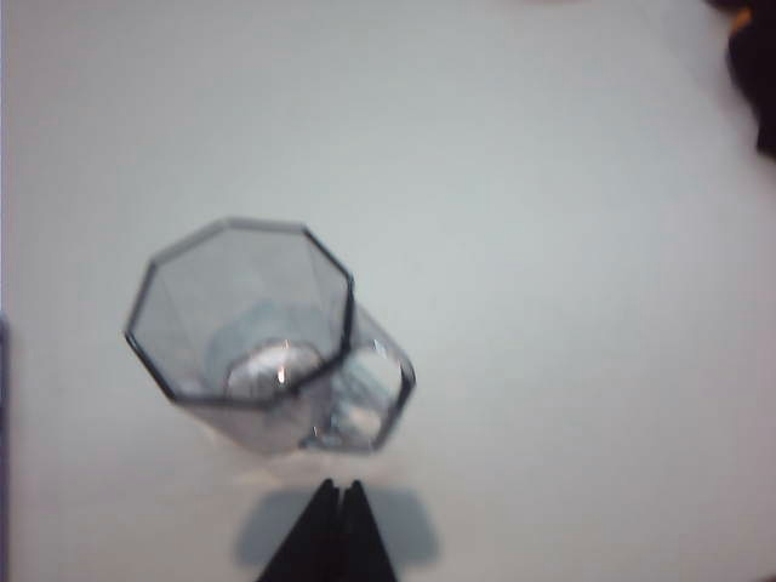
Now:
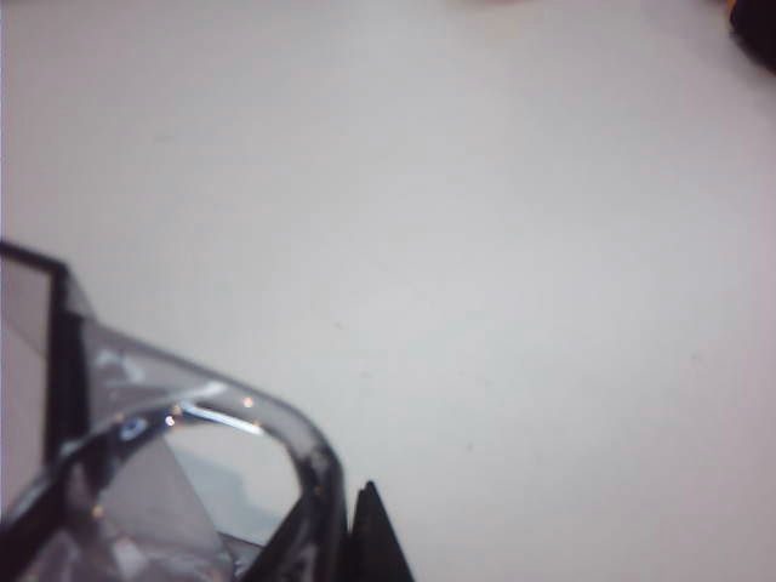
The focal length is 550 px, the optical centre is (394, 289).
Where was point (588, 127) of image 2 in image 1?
[599, 131]
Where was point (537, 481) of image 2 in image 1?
[528, 369]
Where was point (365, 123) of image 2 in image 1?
[439, 109]
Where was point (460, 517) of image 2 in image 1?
[486, 382]
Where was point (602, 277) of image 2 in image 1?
[585, 252]
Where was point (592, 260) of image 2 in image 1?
[581, 239]
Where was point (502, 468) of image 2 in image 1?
[510, 360]
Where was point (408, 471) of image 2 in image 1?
[460, 357]
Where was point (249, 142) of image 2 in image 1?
[356, 119]
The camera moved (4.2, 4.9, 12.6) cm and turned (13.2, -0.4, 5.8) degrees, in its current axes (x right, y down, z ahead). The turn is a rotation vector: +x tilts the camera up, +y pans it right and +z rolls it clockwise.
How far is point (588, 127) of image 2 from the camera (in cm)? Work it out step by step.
In image 1: (599, 131)
Lens distortion: small
With the camera's turn undone = (599, 131) rotated by (-13.2, 0.4, -5.8) degrees = (585, 242)
Parallax in y = 242 - 127 = 115 px
Pixels from centre = 242 - 289 = -47 px
Depth = (focal length * move down - pixels from centre * move ahead) / parallax = (550 * 4.9 - (-47) * 12.6) / 115 = (2695 - (-592.2)) / 115 = 3287.2 / 115 = 28.6 cm
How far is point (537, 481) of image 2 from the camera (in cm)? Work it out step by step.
In image 1: (528, 369)
Lens distortion: small
With the camera's turn undone = (528, 369) rotated by (-13.2, 0.4, -5.8) degrees = (555, 490)
Parallax in x = 555 - 537 = 18 px
Pixels from centre = 555 - 394 = 161 px
Depth = (focal length * move right - pixels from centre * move ahead) / parallax = (550 * 4.2 - 161 * 12.6) / 18 = (2310 - 2028.6) / 18 = 281.4 / 18 = 15.6 cm
